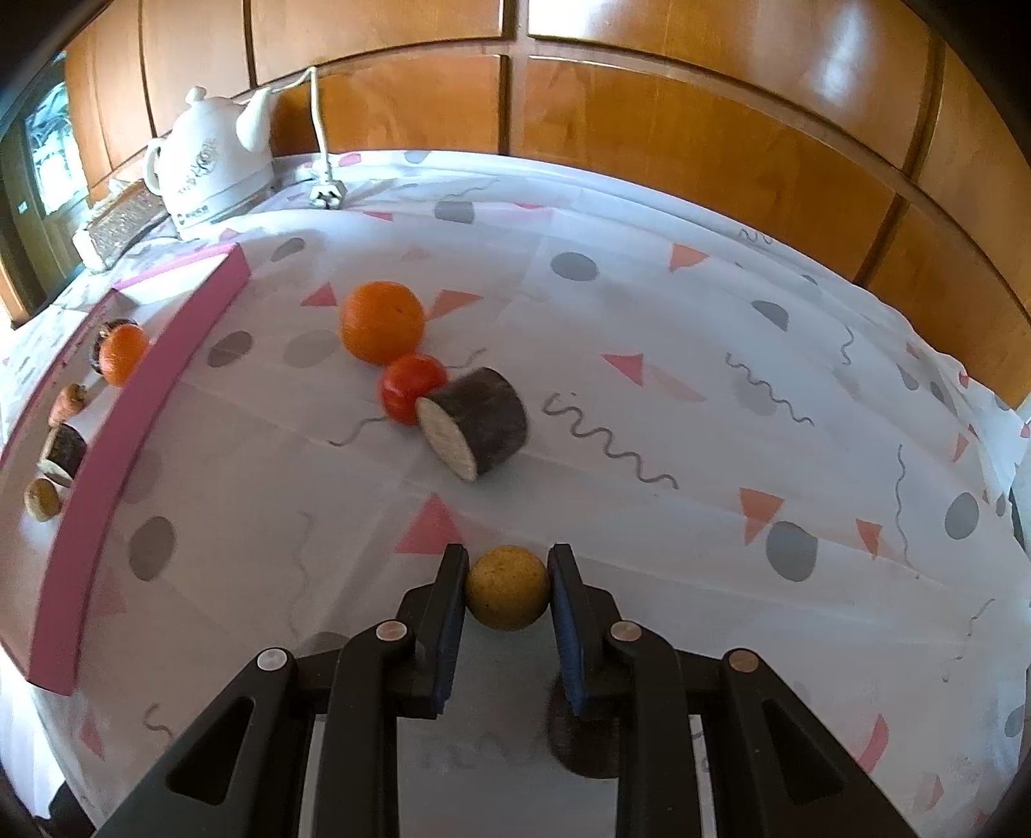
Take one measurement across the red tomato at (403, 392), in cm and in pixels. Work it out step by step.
Actual size ≈ 2.9 cm
Edge pixels: (388, 415), (429, 356)
Size in the image = √((429 − 388)² + (415 − 356)²) = 72 px
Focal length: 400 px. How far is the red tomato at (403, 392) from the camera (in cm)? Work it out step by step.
Depth = focal length × actual size / size in the image = 400 × 2.9 / 72 = 16.1 cm
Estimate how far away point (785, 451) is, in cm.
16.8
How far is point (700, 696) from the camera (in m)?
0.061
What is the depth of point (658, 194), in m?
0.286
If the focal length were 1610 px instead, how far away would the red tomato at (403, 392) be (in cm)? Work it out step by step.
Depth = focal length × actual size / size in the image = 1610 × 2.9 / 72 = 64.8 cm
